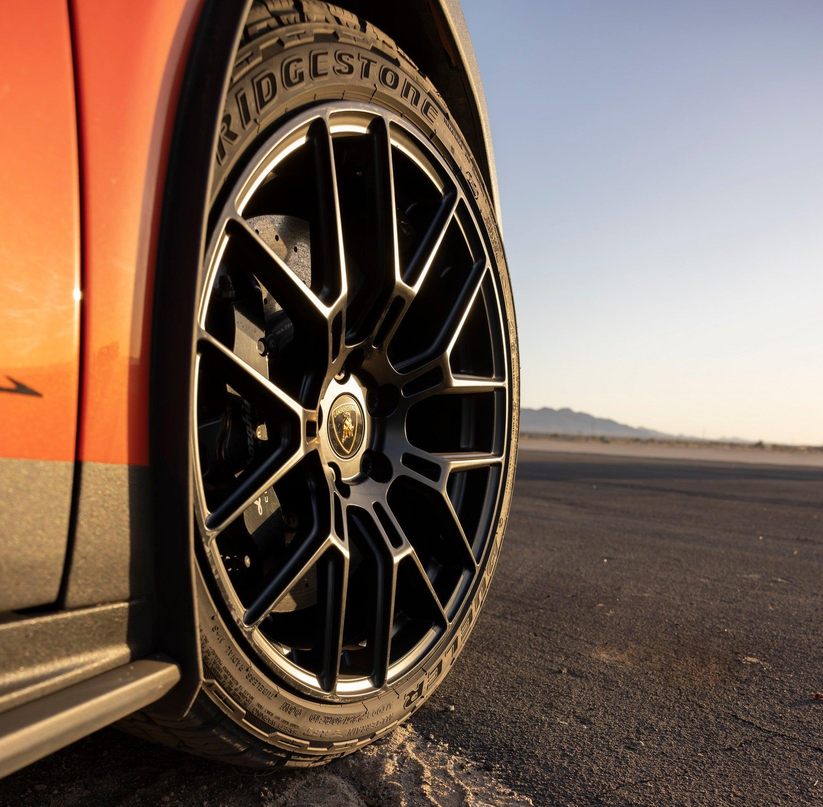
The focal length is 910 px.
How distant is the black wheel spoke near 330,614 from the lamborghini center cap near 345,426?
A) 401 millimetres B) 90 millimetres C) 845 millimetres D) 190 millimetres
D
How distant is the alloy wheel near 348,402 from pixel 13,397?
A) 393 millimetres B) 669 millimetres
A
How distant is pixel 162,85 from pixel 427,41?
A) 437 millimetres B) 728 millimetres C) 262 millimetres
A
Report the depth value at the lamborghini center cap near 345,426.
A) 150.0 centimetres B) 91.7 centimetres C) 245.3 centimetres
B
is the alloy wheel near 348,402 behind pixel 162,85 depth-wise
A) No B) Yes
B
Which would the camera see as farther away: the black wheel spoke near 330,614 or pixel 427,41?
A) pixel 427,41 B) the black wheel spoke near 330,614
A
